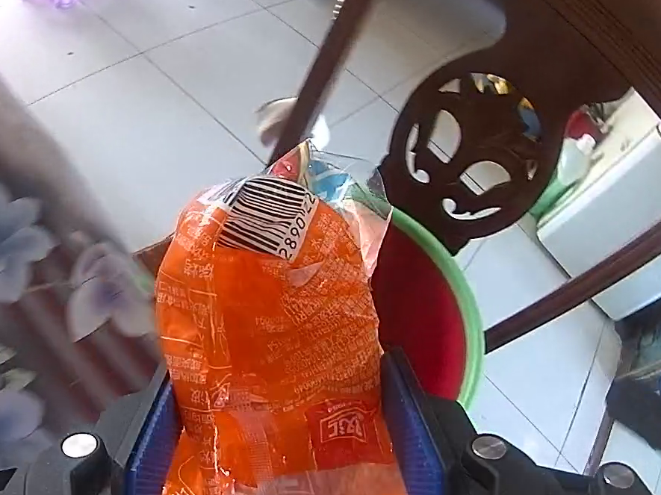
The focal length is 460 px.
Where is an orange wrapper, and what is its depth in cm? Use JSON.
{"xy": [267, 317], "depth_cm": 9.6}
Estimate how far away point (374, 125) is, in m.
1.450
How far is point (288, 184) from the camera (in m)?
0.106
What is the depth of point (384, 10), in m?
1.905
